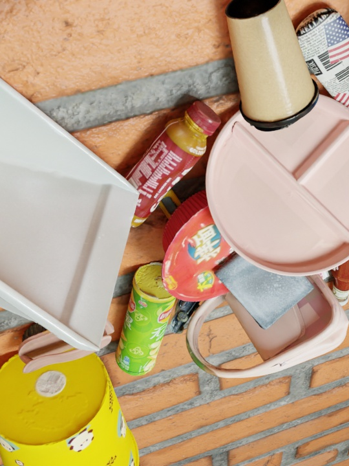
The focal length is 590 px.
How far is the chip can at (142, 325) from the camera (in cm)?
94.9
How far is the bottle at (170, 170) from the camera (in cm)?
72.0
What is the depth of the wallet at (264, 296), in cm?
84.3
